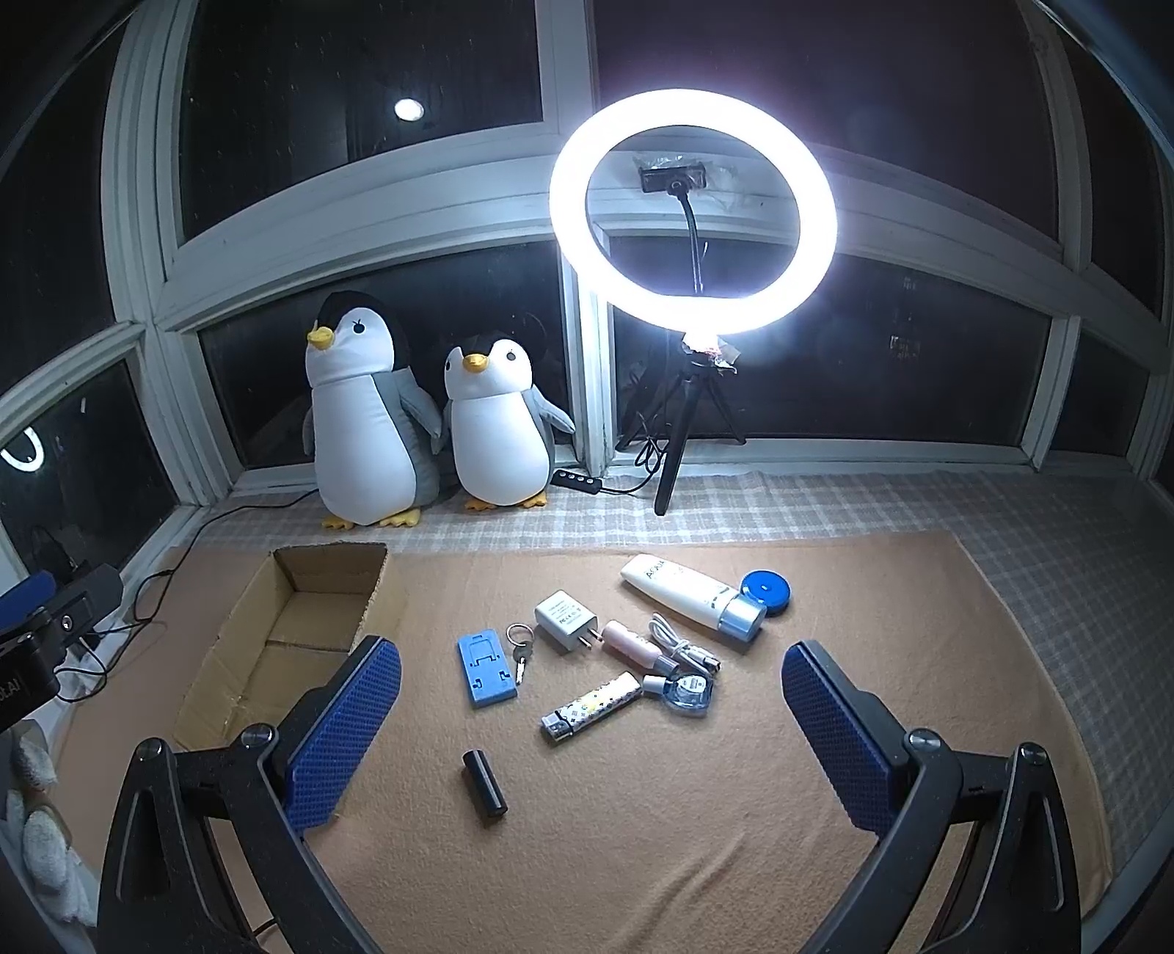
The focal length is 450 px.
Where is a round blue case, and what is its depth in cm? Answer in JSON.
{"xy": [765, 591], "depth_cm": 41.1}
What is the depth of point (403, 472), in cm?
53.1
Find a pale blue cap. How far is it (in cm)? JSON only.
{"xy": [741, 618], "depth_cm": 37.1}
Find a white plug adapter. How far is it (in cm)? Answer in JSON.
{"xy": [563, 621], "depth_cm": 38.9}
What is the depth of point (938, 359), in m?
0.55
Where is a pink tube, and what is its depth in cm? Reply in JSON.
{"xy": [630, 643], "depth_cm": 37.1}
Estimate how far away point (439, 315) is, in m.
0.55
